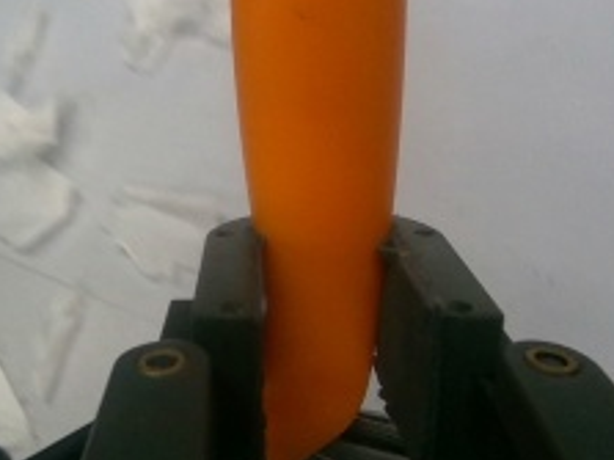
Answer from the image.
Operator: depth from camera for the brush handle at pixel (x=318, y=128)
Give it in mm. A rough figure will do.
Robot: about 85 millimeters
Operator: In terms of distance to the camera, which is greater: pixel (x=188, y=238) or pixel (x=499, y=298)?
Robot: pixel (x=188, y=238)
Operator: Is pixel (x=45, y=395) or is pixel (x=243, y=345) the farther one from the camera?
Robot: pixel (x=45, y=395)
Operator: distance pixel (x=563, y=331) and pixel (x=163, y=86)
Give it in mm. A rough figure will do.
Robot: about 179 millimeters
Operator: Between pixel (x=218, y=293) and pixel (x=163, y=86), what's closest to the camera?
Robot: pixel (x=218, y=293)
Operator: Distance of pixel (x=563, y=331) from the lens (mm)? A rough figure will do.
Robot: about 172 millimeters
